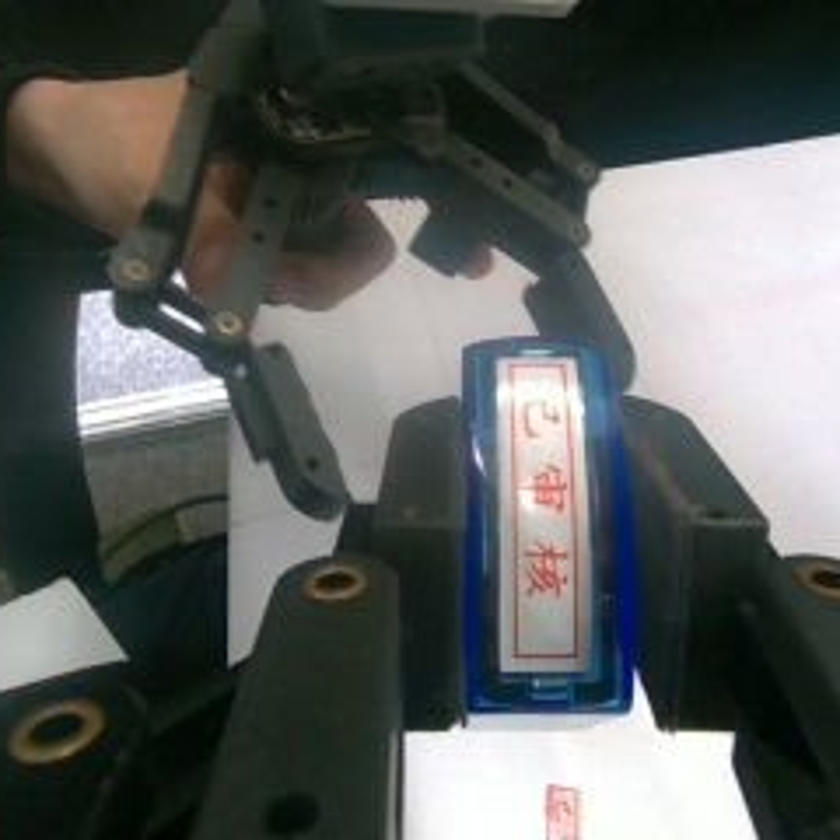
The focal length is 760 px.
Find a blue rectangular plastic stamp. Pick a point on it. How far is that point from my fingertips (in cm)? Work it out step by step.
Where the fingertips would meet: pixel (527, 463), depth ≈ 11.2 cm
Blue rectangular plastic stamp: pixel (547, 558), depth ≈ 8.8 cm
Forward = object depth - fingertip depth = 8.8 - 11.2 = -2.4 cm
Right of the fingertips ≈ 0.0 cm
Down from the fingertips ≈ 1.0 cm
Straight-line distance = sqrt(forward^2 + right^2 + down^2) = sqrt((-2.4)^2 + 0.0^2 + 1.0^2) = 2.6 cm
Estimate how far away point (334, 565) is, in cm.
7.3
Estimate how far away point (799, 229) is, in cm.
46.0
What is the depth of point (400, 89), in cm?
19.4
